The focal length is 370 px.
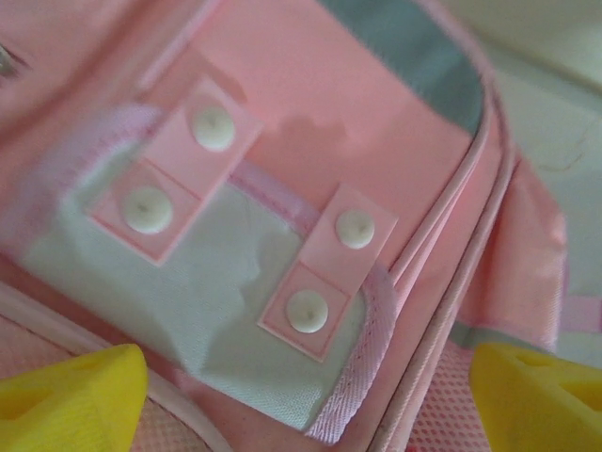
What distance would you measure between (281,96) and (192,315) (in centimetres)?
8.0

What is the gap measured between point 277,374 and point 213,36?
0.111 m

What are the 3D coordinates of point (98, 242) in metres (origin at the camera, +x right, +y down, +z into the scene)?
(-0.056, 0.005, 0.102)

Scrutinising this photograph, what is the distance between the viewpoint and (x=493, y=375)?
8.4cm

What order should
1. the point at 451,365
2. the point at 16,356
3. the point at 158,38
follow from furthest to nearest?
the point at 451,365, the point at 158,38, the point at 16,356

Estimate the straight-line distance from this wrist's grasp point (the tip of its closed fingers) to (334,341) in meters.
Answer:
0.028

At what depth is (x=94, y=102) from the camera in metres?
0.107

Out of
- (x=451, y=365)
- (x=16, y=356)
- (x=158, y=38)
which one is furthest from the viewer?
(x=451, y=365)

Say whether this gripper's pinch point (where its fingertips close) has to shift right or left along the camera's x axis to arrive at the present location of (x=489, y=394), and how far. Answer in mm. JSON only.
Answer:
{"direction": "right", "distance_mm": 43}

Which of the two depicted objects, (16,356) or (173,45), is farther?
(173,45)

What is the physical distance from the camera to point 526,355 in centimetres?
8.1

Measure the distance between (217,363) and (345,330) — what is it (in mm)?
42

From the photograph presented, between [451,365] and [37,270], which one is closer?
[37,270]

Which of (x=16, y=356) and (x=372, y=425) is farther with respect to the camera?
(x=372, y=425)

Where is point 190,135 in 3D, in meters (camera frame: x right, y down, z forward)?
(-0.034, -0.028, 0.114)

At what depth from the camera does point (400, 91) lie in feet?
0.483

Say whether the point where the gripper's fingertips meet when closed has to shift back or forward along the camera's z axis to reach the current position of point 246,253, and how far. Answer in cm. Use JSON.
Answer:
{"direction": "forward", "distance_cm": 2.3}

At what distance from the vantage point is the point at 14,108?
0.100m

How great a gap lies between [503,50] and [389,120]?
0.205 m

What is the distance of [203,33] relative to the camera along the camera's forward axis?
121mm

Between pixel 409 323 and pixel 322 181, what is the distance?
0.060 metres

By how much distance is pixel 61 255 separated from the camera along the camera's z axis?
0.323 ft

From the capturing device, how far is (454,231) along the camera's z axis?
0.480 ft

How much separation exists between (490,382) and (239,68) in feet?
0.389

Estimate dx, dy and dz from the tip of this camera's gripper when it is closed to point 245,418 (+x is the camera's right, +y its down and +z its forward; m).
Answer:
(-0.019, 0.024, 0.018)

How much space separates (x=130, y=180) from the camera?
0.348 feet

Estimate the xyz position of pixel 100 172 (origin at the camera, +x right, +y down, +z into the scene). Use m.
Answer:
(-0.057, -0.015, 0.103)
